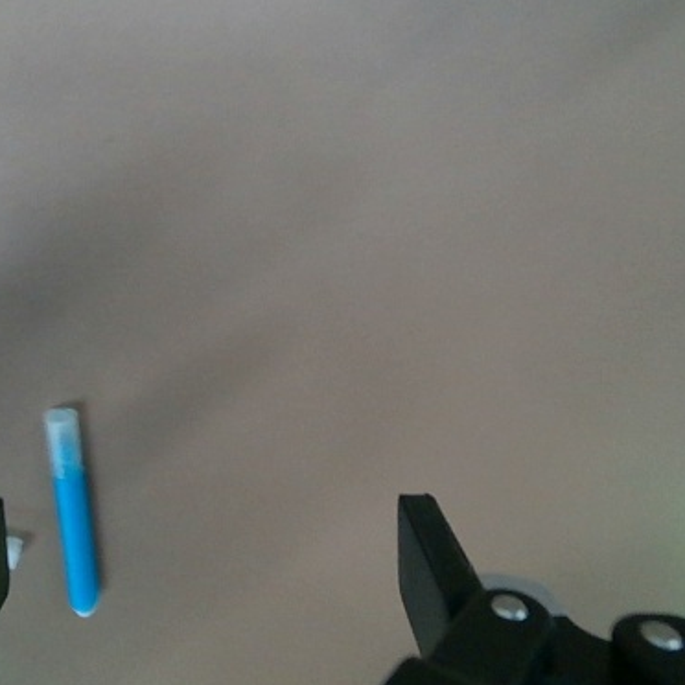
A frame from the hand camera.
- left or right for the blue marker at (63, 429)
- left
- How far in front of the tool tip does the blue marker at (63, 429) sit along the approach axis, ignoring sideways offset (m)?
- about 0.192 meters
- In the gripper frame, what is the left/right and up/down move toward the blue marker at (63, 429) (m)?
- left 0.081 meters; down 0.052 meters
